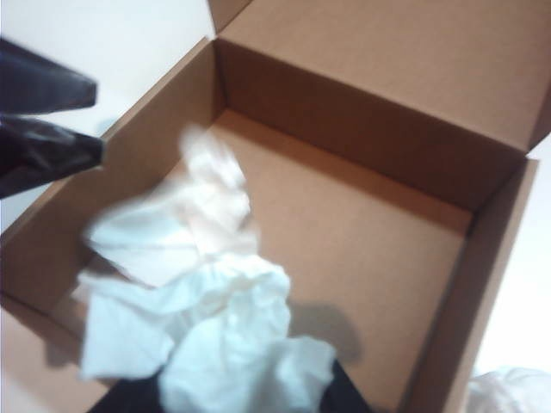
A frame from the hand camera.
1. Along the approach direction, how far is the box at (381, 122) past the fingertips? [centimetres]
I'd say 16.0 centimetres.
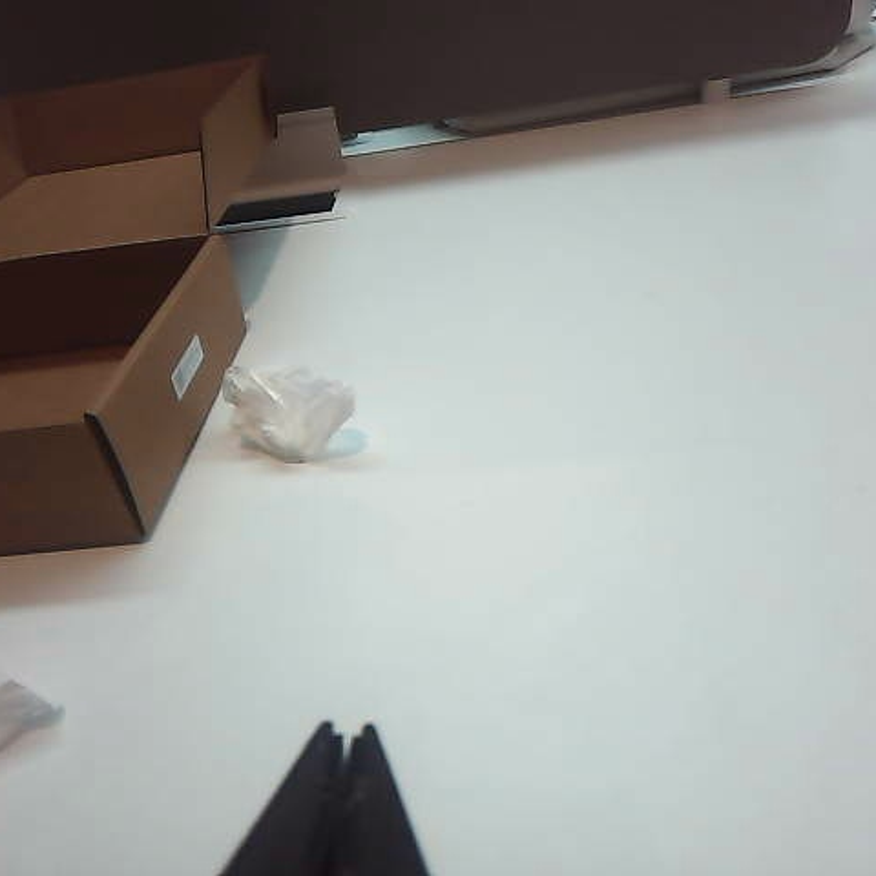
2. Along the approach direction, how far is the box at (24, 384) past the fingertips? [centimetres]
I'd say 35.2 centimetres.
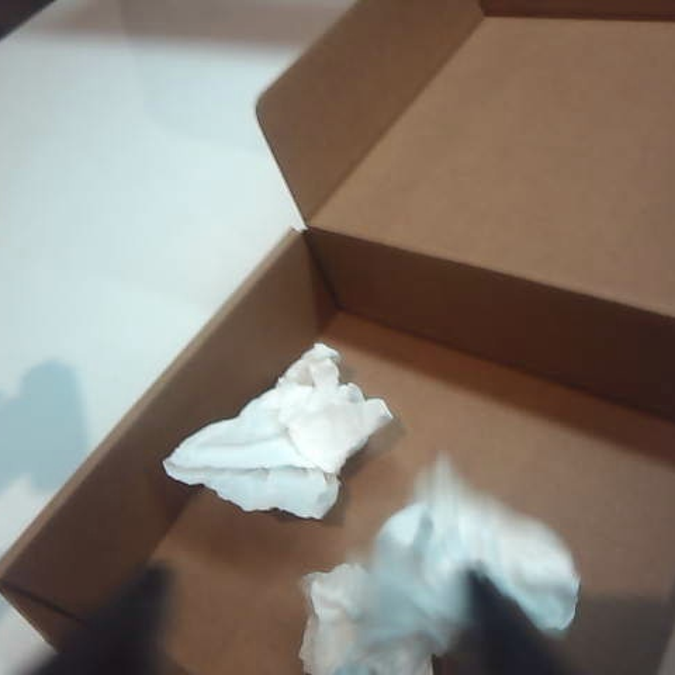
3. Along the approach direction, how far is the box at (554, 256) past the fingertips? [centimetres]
I'd say 16.4 centimetres.
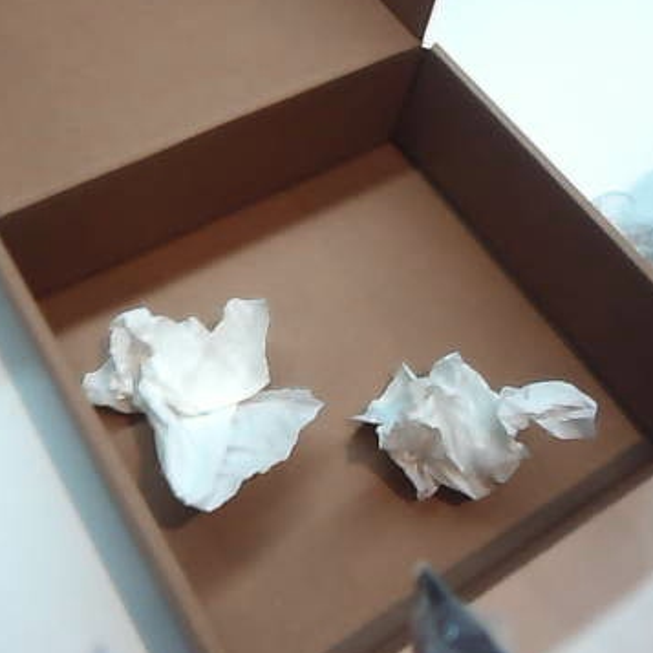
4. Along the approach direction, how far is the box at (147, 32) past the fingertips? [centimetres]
I'd say 28.5 centimetres.
